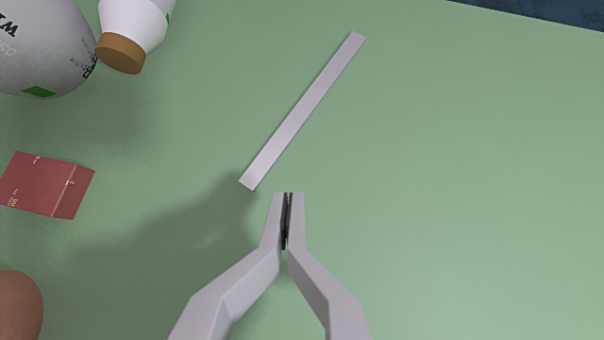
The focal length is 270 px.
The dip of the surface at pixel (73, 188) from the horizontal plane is 90 deg.
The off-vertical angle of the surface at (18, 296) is 4 deg.
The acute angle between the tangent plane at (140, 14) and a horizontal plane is 55 deg.
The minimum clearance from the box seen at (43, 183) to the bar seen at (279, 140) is 11.0 cm.
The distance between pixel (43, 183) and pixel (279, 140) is 16.2 cm.
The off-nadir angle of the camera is 17 deg.
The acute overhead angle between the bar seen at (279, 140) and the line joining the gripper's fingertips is 57 deg.
